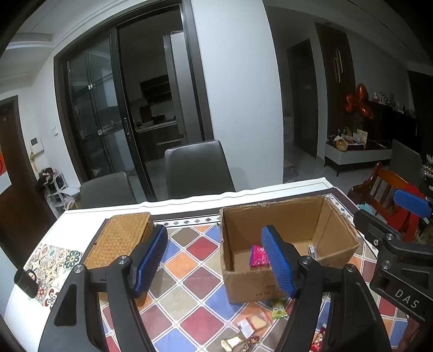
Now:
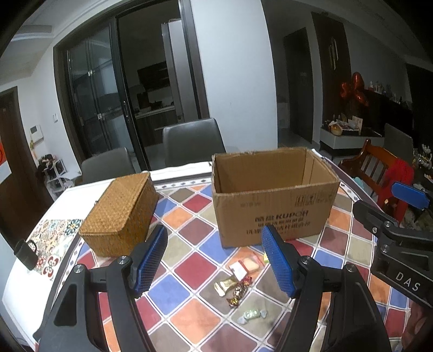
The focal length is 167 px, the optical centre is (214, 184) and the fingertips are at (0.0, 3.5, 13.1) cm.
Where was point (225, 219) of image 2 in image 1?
[234, 287]
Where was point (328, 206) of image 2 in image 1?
[343, 263]
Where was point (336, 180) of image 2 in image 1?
[356, 244]
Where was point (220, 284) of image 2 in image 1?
[227, 342]
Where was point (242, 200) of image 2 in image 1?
[255, 276]
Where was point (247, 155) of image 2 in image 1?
[259, 207]
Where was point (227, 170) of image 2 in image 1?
[236, 224]
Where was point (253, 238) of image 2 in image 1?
[263, 297]
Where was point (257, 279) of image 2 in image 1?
[264, 335]
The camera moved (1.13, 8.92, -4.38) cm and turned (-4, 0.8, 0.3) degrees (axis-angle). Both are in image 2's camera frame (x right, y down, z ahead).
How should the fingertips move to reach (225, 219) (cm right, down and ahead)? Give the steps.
In image 1: (234, 287)
Lens distortion: too large to triangulate
Estimated depth ≈ 28.1 cm
Right of the camera ≈ 1.8 cm
Down from the camera ≈ 6.1 cm
Offset = (right, down, depth) - fingertips = (1.8, 6.1, 28.1) - (0.0, 3.5, 13.1) = (1.8, 2.6, 15.0) cm
Between the fingers? no
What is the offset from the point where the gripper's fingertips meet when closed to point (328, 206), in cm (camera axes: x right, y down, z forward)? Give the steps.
In image 1: (343, 263)
Lens distortion: too large to triangulate
Estimated depth ≈ 26.3 cm
Right of the camera ≈ 21.8 cm
Down from the camera ≈ 4.3 cm
Offset = (right, down, depth) - fingertips = (21.8, 4.3, 26.3) - (0.0, 3.5, 13.1) = (21.8, 0.8, 13.2) cm
Between the fingers? no
